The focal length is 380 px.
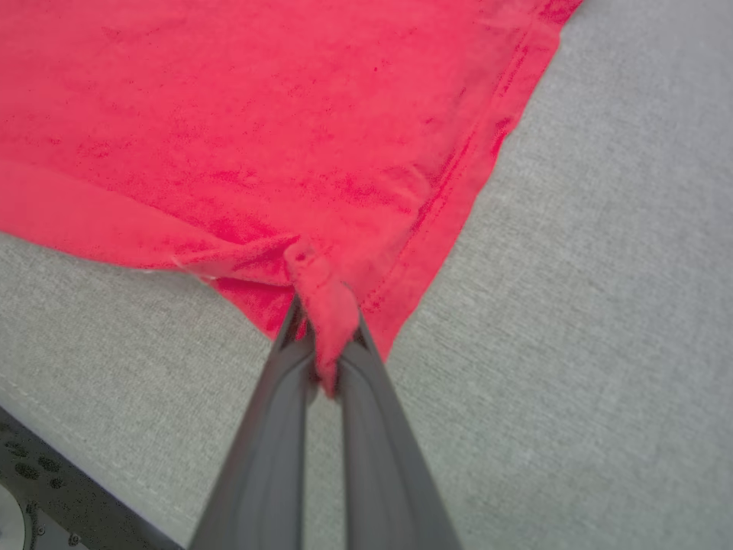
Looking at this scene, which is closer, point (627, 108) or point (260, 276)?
point (260, 276)

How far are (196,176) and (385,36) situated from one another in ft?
0.379

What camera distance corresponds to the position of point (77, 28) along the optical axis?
0.165 m

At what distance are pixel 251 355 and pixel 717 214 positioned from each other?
0.233 metres

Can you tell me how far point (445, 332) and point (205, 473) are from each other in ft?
0.364

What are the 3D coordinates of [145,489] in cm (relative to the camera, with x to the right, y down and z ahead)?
(-8.6, 8.4, 13.6)

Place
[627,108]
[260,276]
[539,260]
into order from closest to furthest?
[260,276] → [539,260] → [627,108]

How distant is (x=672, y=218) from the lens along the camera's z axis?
19.2cm

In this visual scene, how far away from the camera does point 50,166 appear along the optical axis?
152 millimetres

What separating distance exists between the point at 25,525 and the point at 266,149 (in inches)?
15.86

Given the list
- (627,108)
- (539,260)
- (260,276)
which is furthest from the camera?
(627,108)

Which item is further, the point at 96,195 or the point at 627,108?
the point at 627,108

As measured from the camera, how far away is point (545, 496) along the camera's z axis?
0.152 meters

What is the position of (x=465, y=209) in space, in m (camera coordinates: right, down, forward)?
(0.043, -0.029, 0.172)

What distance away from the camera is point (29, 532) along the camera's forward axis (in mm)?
289

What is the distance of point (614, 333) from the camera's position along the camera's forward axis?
0.171 meters

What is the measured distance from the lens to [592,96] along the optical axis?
0.669 feet

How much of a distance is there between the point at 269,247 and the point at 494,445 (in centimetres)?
11.7

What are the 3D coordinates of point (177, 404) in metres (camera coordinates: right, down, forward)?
(-0.076, 0.052, 0.143)

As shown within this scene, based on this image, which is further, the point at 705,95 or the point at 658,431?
the point at 705,95

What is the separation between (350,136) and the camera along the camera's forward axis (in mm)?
171

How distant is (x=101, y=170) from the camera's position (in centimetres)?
15.5

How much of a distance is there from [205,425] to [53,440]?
6.3cm
